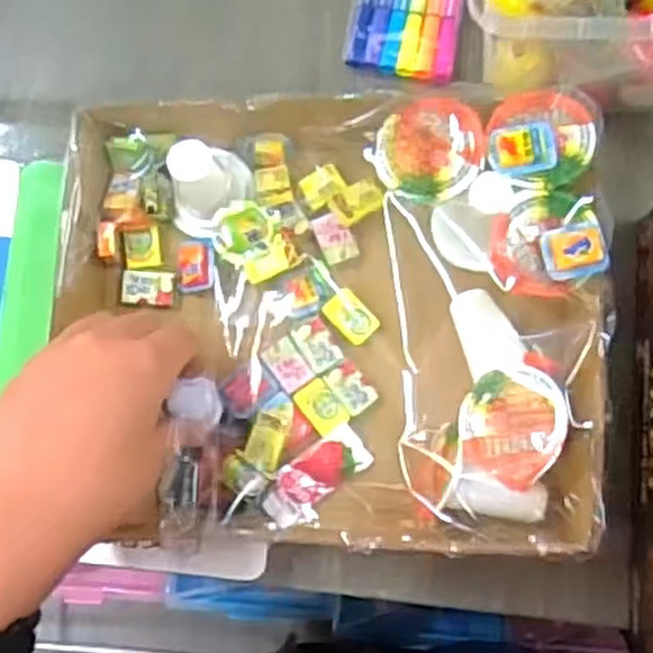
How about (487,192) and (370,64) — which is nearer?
(487,192)

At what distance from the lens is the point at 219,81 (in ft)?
1.490

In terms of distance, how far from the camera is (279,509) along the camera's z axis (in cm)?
39.8

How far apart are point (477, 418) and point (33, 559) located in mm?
190

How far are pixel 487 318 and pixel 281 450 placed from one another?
115 mm

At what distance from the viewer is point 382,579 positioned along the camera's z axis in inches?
15.66

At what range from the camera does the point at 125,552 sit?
40.6cm

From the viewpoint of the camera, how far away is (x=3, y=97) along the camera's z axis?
1.502ft

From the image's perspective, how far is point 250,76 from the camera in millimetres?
451

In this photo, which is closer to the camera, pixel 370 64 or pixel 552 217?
pixel 552 217

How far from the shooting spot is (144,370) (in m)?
0.336

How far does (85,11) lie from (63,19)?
0.013 meters

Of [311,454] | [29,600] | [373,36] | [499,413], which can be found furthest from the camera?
[373,36]

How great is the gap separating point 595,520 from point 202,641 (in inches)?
13.47

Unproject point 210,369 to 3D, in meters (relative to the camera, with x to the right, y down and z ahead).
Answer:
(-0.055, 0.021, 0.402)

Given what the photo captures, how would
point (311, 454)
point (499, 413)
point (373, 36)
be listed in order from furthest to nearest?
point (373, 36), point (311, 454), point (499, 413)

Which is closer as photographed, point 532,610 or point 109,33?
point 532,610

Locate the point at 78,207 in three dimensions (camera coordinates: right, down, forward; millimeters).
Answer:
(-116, -55, 396)

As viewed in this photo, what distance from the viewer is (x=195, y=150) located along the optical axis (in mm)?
387

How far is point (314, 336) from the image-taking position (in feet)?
1.357

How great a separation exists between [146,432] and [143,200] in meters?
0.130

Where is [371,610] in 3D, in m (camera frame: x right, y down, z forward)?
(0.027, 0.171, 0.500)
